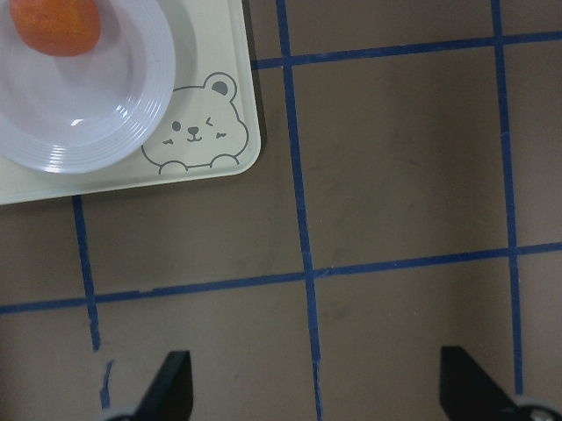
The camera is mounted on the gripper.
The lateral move that lines the hand up with the orange is 21 centimetres left.
For the jaws to point directly at the orange, the camera frame direction is up.
Depth-wise, along the approach, the orange lies in front of the fingers by 23 centimetres.
